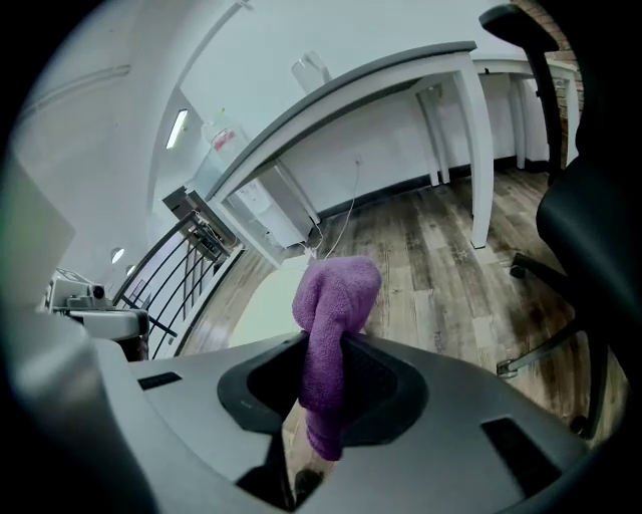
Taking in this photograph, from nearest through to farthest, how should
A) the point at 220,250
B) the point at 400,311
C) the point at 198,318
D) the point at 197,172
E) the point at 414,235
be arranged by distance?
the point at 400,311, the point at 414,235, the point at 198,318, the point at 220,250, the point at 197,172

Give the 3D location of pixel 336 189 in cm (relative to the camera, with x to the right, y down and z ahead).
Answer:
(10.8, -61.6, 126.9)

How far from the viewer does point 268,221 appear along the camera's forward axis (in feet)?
4.233

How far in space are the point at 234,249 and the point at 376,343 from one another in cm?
281.1

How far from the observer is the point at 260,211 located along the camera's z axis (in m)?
1.235

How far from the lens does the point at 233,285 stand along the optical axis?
162.5cm

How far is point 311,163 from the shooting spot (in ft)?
3.724

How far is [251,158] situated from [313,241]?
0.887 m

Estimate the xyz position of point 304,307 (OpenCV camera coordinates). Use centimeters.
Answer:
(-1.4, 3.5, 10.5)

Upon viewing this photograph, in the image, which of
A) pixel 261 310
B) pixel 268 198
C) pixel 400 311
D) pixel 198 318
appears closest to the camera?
pixel 261 310

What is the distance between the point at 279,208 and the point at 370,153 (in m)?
0.833

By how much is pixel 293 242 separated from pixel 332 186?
0.629 meters

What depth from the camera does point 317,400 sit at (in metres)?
0.078

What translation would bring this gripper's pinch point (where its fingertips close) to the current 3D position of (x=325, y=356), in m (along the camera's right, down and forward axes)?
(0.008, 0.010, -0.019)

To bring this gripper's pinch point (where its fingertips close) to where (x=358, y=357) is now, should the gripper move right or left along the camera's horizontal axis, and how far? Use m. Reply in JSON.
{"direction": "right", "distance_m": 0.026}

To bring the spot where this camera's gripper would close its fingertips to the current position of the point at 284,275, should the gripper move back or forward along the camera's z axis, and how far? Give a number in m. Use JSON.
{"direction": "forward", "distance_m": 0.265}

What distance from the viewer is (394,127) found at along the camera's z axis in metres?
0.802

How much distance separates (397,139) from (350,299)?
4.151ft

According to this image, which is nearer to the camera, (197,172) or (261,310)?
(261,310)

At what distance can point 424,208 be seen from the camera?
2.858ft

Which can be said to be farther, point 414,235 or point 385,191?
point 385,191

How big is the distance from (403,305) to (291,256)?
1.014m

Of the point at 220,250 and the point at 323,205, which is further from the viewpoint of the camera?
the point at 220,250

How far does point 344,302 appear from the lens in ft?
0.326

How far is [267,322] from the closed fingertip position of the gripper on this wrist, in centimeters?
21.7

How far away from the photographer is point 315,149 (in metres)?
1.038

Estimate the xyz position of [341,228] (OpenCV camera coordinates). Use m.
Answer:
(0.141, -0.248, 1.220)
